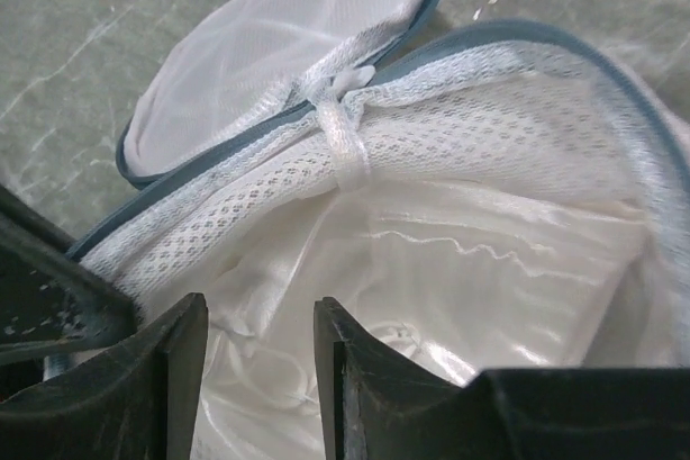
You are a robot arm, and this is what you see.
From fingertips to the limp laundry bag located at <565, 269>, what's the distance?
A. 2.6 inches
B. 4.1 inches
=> B. 4.1 inches
